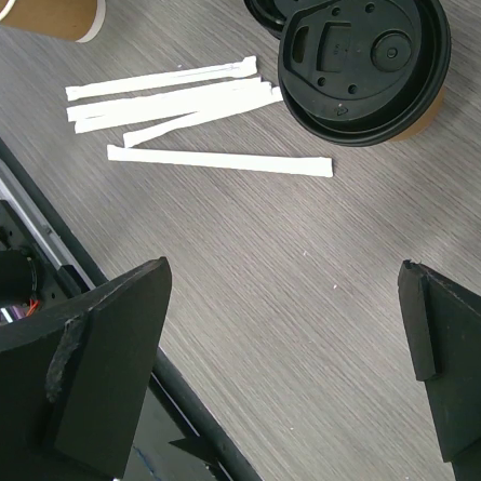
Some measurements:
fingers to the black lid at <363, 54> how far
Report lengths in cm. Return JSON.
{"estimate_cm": 11.5}
